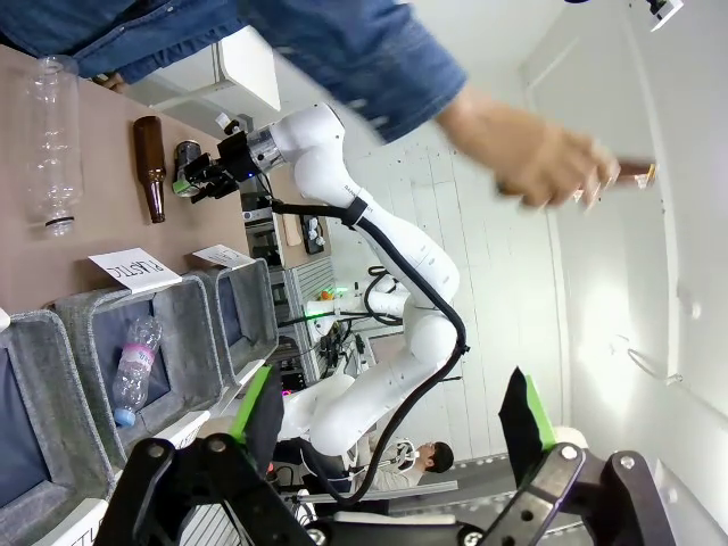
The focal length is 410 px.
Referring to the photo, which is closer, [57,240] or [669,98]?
[57,240]

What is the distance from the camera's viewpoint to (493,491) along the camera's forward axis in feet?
9.598

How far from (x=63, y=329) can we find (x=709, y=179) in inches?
74.52

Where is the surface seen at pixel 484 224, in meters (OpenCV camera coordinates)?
(0.929, -0.421, 3.083)

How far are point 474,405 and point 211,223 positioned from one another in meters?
2.895

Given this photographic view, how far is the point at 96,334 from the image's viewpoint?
0.496 meters

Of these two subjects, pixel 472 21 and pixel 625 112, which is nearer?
pixel 625 112

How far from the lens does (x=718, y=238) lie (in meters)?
1.172

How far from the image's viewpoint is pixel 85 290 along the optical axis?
19.62 inches

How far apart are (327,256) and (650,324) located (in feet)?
6.583

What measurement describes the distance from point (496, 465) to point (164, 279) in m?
3.513

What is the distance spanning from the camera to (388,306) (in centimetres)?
205.0

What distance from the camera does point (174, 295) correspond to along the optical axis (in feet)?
2.159

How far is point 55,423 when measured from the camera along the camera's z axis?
1.215 feet

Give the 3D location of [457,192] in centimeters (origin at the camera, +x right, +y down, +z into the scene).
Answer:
(72.9, -66.9, 310.0)

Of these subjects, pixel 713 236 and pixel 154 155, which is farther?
pixel 713 236

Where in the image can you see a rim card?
(133, 269)

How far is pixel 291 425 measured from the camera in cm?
96.2
